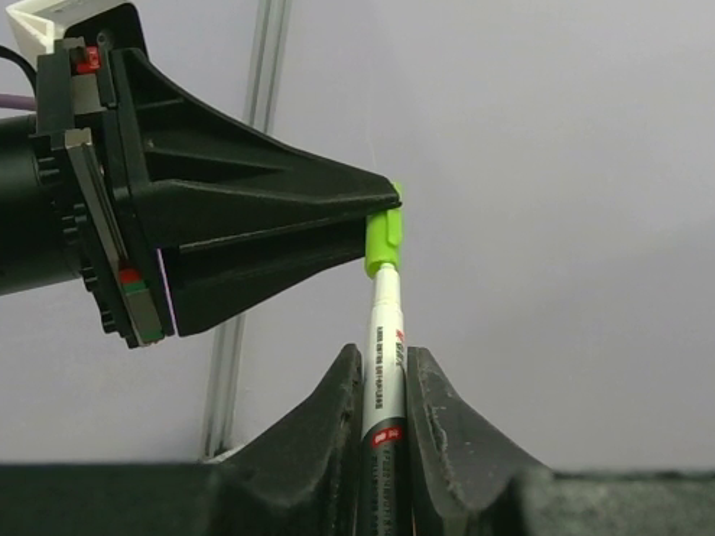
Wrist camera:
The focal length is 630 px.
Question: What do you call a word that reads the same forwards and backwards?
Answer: It is called a palindrome, and "level" is an example.

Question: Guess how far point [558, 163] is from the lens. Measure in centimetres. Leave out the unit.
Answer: 70.1

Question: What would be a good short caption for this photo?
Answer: Two robot grippers hold a white marker and its bright green cap in front of a plain wall.

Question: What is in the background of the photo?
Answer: There is a plain, pale greyish wall with a metal strip running up it on the left.

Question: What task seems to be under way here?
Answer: The grippers seem to be either putting the cap on a marker or pulling it off.

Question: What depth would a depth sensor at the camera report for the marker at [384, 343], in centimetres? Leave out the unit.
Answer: 14.1

